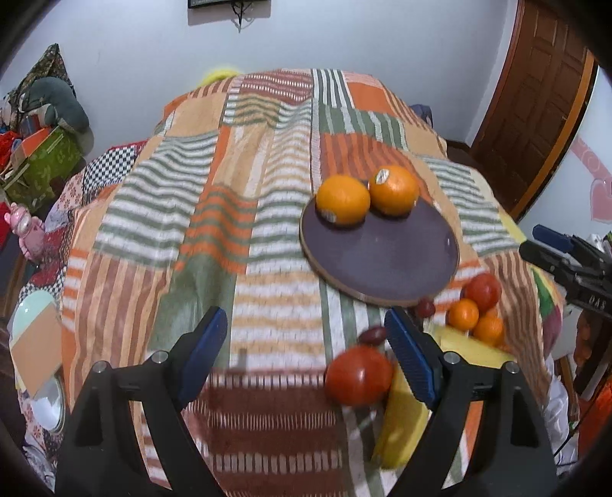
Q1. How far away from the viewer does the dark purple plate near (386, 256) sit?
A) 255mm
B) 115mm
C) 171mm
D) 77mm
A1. A

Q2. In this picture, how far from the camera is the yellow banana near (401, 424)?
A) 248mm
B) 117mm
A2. B

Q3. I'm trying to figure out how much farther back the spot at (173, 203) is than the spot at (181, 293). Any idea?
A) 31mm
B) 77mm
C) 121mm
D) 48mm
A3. B

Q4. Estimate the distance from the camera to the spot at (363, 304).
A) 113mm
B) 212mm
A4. B

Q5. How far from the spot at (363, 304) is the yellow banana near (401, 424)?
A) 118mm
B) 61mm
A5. A

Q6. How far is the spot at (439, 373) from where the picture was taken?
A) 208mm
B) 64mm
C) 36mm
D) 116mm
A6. B

